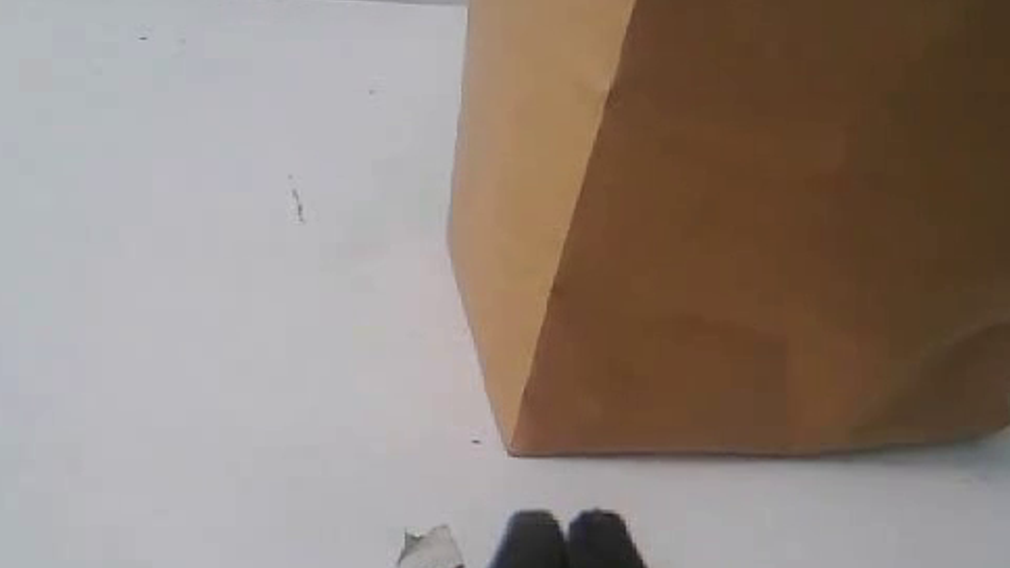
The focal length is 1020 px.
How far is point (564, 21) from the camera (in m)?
0.277
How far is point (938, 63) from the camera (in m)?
0.253
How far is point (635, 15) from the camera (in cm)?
23.8
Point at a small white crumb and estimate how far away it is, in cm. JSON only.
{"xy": [430, 556], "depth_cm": 31.1}
